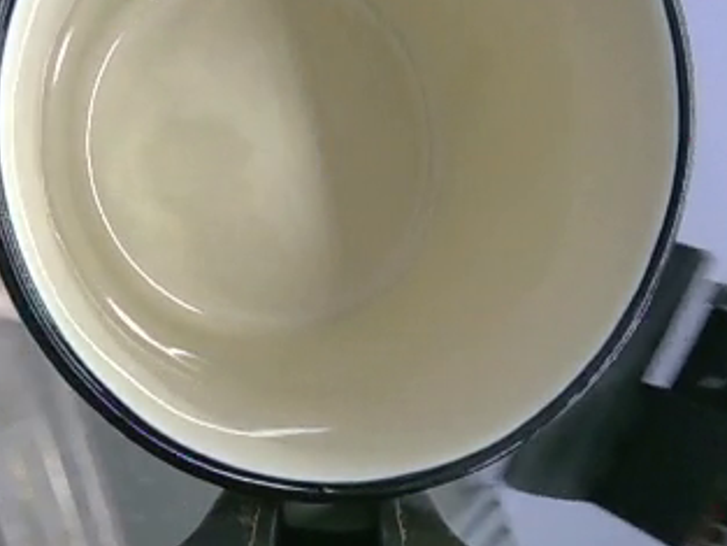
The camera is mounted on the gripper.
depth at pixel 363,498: 11.5 cm
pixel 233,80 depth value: 14.2 cm
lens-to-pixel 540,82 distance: 13.3 cm
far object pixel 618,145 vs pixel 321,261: Pixel 321,261
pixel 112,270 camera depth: 13.8 cm
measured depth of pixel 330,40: 14.4 cm
